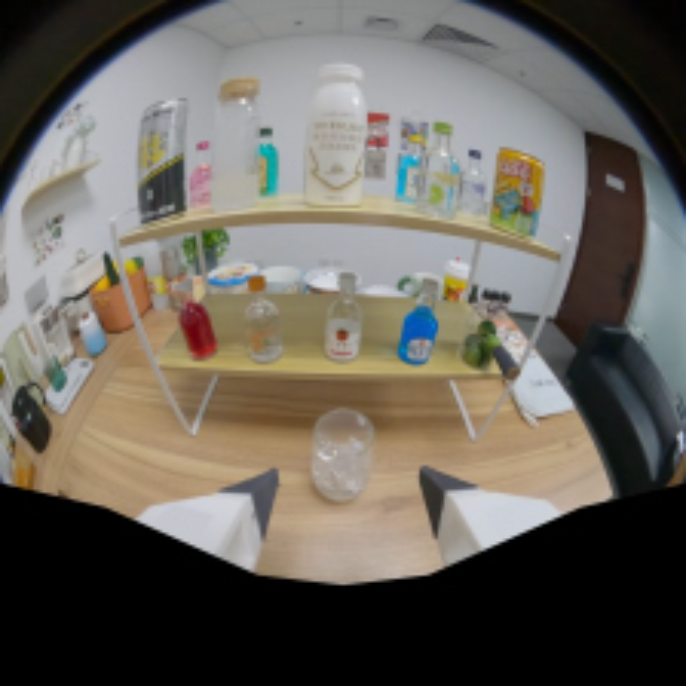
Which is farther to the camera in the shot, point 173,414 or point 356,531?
point 173,414

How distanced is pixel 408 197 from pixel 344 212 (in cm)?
14.5

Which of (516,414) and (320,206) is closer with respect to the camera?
(320,206)

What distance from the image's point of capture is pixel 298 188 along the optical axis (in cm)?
168.8

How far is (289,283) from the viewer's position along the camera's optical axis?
25.43 inches

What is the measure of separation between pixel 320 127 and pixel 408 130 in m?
1.939

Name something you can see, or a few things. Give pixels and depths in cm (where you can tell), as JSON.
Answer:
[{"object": "clear glass", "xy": [341, 454]}, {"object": "tabletop", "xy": [185, 445], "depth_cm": 35.9}, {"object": "table", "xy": [154, 445], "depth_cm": 34.5}]

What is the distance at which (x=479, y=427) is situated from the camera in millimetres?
422

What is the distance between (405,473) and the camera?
354mm

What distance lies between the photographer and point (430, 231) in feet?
0.659

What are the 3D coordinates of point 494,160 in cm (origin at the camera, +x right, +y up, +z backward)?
(122.6, 149.4, -149.3)

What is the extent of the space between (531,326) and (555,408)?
7.939ft

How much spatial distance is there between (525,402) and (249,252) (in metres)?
2.067

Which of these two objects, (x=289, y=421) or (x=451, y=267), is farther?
(x=451, y=267)

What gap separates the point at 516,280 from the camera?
84.09 inches

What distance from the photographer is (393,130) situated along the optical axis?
1.424 meters

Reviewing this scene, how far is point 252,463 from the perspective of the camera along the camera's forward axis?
0.353 metres

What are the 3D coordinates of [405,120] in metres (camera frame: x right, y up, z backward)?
(0.454, 1.629, -1.372)
